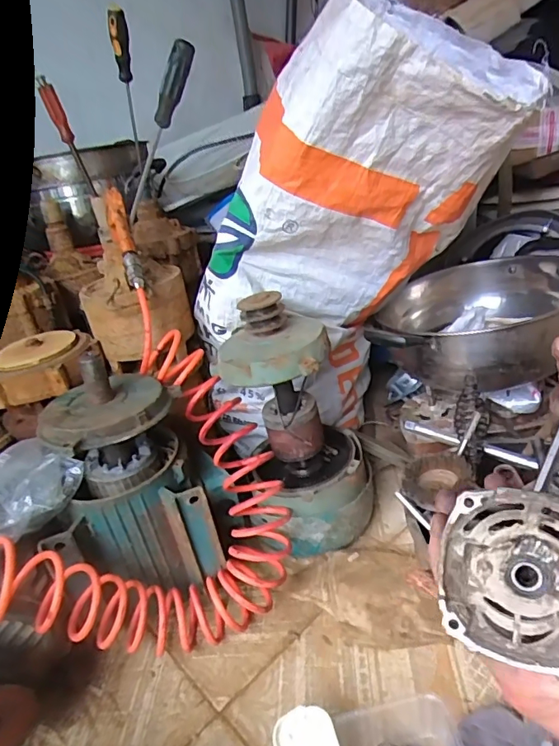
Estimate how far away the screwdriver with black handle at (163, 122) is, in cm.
71.5
